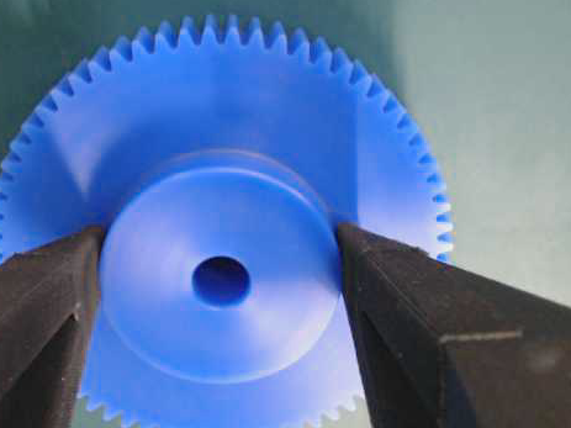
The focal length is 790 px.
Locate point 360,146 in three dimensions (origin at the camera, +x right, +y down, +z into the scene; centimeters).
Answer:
(1.6, -1.4, 16.5)

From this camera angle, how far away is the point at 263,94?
0.524ft

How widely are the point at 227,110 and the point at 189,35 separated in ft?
0.055

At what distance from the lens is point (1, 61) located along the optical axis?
0.169 m

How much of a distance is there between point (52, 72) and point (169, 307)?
0.058m

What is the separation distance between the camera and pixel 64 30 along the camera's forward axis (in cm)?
16.7

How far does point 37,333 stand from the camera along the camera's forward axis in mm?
125

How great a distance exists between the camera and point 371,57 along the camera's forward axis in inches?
6.85

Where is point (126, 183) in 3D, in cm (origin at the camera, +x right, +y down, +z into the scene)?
(-3.4, -0.7, 16.4)

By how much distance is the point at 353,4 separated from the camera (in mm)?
169

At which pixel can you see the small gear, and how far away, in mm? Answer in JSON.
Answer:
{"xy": [223, 325], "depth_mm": 168}

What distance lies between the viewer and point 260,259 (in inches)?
6.41

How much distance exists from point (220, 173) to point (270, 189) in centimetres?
1.1

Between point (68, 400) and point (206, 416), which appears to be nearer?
point (68, 400)

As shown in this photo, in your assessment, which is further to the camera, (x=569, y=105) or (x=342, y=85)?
(x=569, y=105)

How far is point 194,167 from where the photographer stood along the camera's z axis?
0.156m

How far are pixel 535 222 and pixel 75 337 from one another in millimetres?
113

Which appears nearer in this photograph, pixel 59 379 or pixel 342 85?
pixel 59 379
